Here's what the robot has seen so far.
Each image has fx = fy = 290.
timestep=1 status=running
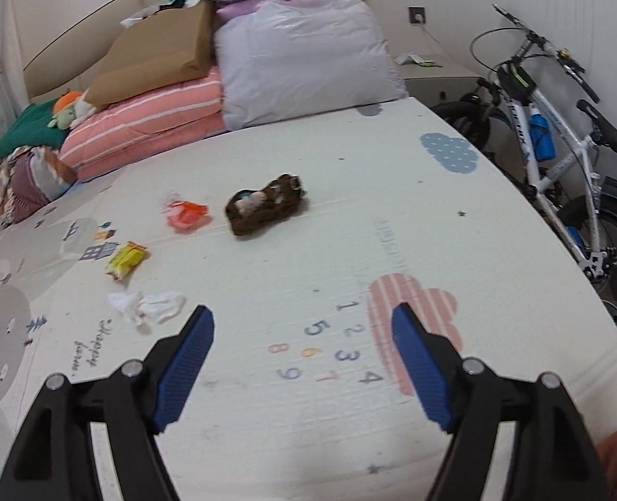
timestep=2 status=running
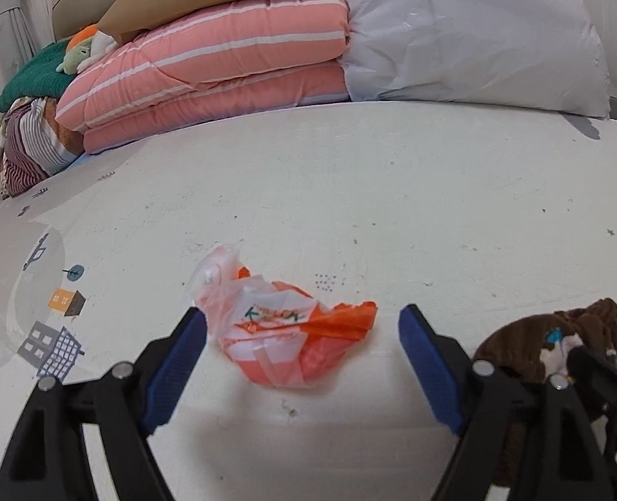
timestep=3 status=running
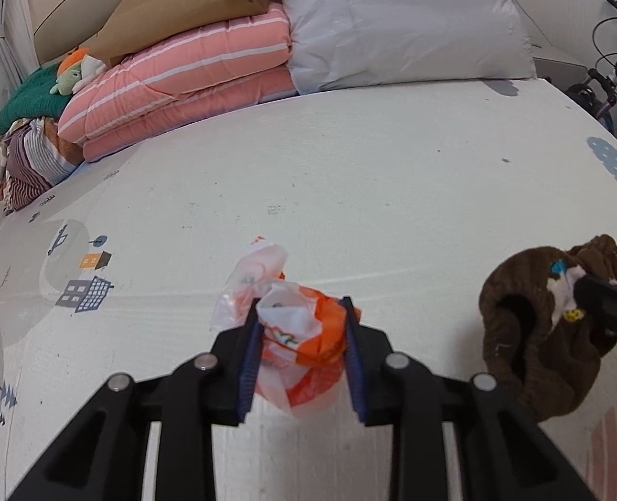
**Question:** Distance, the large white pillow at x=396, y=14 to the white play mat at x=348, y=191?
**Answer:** 327 millimeters.

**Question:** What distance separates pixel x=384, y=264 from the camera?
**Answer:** 235 millimeters.

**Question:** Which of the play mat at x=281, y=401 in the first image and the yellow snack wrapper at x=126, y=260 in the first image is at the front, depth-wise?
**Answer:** The play mat.

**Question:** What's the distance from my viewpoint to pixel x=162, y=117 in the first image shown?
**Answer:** 667 millimeters.

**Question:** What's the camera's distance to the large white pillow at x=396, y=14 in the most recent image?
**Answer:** 336 millimeters.

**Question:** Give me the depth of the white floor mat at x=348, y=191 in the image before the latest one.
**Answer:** 251 millimeters.

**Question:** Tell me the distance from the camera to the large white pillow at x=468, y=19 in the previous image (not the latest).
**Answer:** 236 millimeters.

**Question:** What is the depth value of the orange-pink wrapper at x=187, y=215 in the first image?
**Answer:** 463 millimeters.

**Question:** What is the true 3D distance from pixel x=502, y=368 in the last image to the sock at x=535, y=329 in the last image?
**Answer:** 22 millimeters.

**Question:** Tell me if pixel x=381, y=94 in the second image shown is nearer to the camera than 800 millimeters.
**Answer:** Yes.

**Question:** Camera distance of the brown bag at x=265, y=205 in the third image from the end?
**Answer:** 449 millimeters.

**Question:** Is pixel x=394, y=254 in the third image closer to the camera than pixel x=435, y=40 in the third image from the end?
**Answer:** Yes.

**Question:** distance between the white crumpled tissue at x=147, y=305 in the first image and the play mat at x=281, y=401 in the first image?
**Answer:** 236 millimeters.

